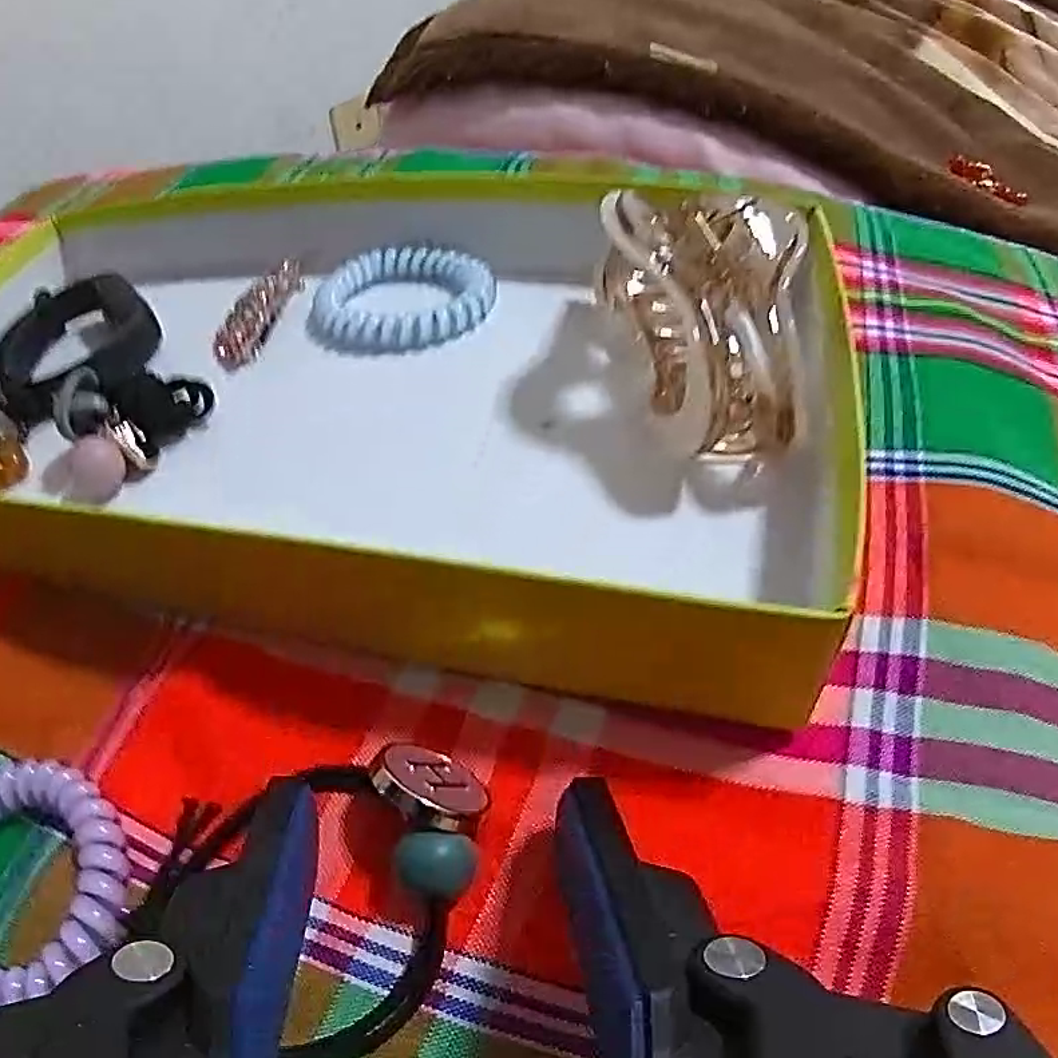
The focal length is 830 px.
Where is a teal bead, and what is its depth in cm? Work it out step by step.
Pixel: (432, 860)
Edges: (392, 850), (473, 874)
Span in the image = √((473 - 392)² + (874 - 850)²) = 84 px
Actual span ≈ 1.3 cm
Depth = focal length × actual span / span in the image = 830 × 1.3 / 84 = 12.8 cm
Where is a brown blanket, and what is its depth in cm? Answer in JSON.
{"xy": [878, 76], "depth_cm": 37.9}
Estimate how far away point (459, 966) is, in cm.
11.8
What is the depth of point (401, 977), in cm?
11.7
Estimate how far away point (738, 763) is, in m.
0.131
